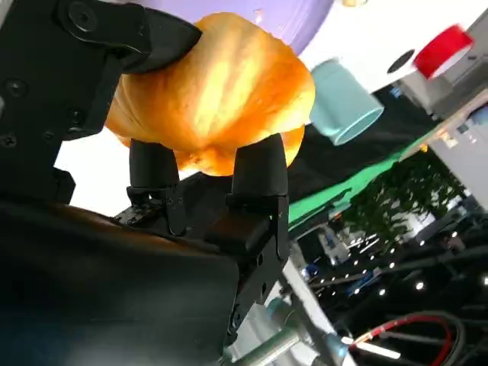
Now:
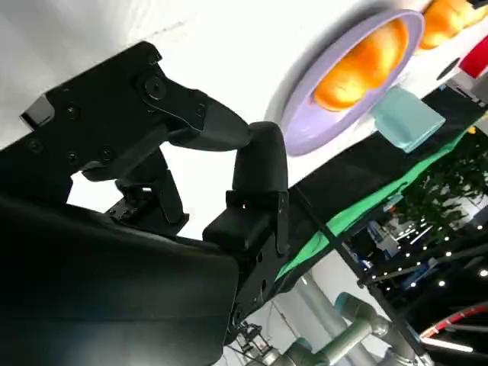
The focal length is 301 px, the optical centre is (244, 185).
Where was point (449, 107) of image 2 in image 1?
[401, 116]
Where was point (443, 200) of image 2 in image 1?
[392, 213]
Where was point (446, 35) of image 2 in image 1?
out of view
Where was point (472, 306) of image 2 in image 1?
[406, 315]
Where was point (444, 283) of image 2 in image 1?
[384, 292]
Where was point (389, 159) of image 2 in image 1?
[334, 161]
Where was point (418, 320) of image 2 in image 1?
[355, 326]
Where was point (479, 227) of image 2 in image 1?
[422, 243]
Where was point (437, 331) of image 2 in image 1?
[371, 337]
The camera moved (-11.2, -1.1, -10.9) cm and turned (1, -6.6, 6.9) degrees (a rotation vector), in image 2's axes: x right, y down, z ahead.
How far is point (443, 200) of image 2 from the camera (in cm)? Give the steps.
Match in image 1: (392, 213)
Lens distortion: small
With the camera's turn undone = (392, 213) rotated by (-1, 6.6, -6.9) degrees = (441, 199)
Shift in x = 441 − 443 = -2 px, too small to triangulate
Depth by eye ≈ 387.1 cm
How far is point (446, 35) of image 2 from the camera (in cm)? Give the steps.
Match in image 1: out of view, so can't triangulate
Depth by eye ≈ 34.4 cm
